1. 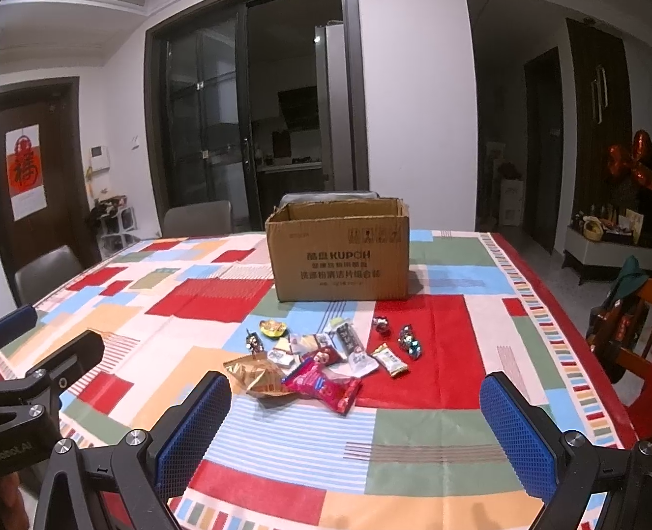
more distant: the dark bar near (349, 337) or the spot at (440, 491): the dark bar near (349, 337)
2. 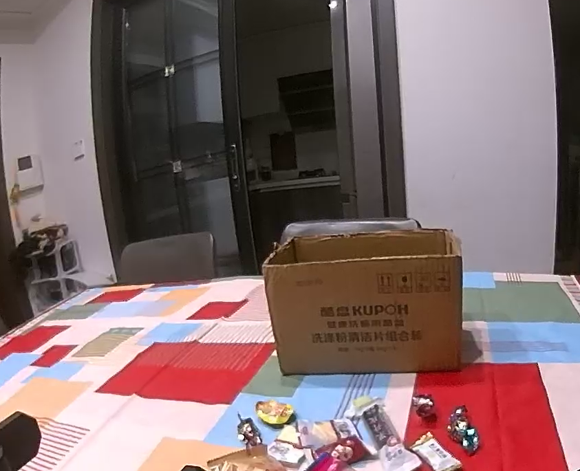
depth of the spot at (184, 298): 38.2 inches
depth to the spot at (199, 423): 17.9 inches
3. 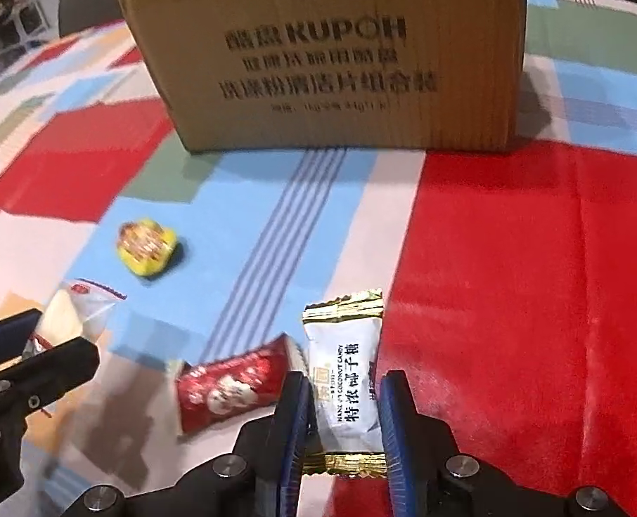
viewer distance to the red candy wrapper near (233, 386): 6.7 inches
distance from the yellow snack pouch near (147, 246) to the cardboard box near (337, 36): 6.2 inches
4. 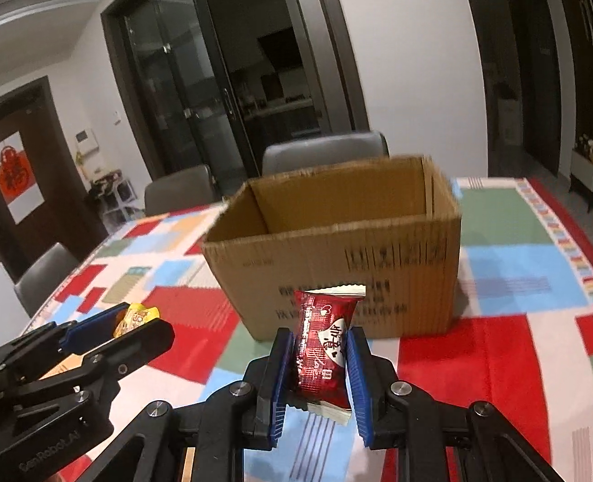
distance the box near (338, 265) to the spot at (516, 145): 142.3 inches
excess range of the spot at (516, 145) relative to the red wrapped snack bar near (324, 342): 92.1 inches
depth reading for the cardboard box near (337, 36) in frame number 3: 8.3 inches
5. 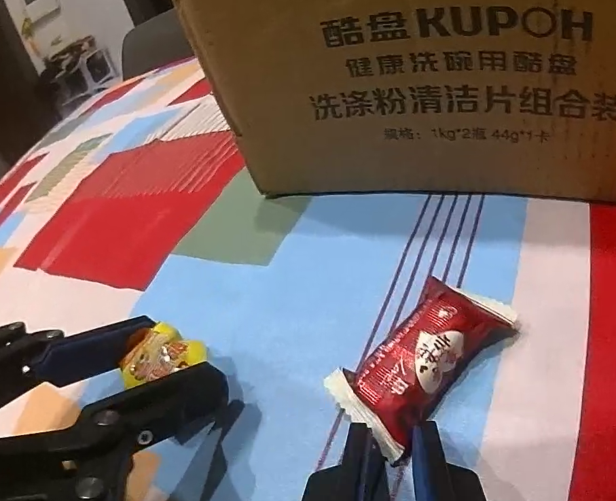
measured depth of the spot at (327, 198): 8.8 inches
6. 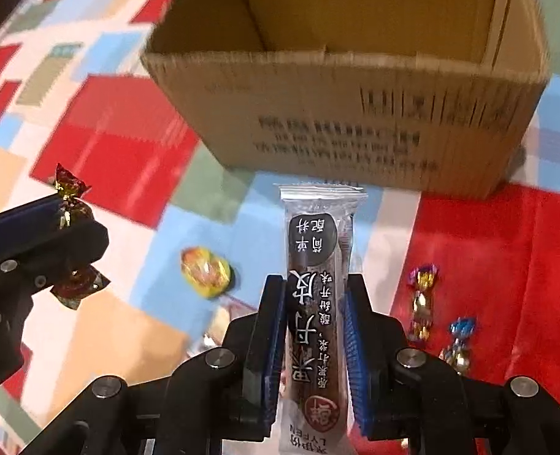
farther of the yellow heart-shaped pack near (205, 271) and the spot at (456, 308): the yellow heart-shaped pack near (205, 271)
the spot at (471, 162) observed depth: 8.5 inches
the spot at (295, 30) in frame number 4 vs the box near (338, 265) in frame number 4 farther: the spot at (295, 30) in frame number 4
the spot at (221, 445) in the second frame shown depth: 16.0 inches
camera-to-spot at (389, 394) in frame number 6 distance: 3.0 inches
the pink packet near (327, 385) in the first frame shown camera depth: 12.3 inches
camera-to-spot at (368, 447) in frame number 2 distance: 14.0 inches
